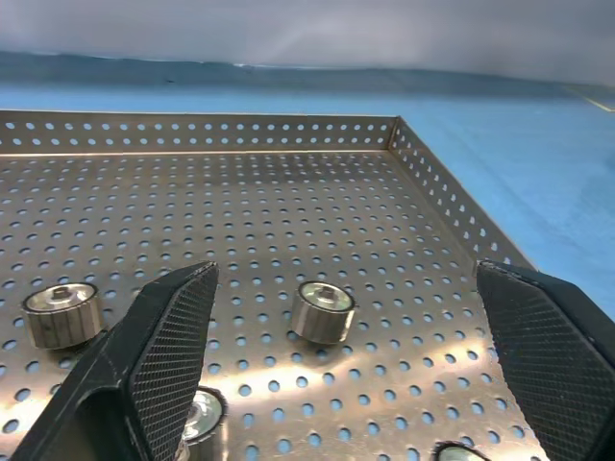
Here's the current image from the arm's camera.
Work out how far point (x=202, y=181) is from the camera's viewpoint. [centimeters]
34.0
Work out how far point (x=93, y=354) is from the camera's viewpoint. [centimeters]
6.2
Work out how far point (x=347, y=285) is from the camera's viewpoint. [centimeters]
26.3
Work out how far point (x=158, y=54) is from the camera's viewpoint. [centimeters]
53.5
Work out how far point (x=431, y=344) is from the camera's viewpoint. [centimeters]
23.1
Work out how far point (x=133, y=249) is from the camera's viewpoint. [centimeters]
26.7
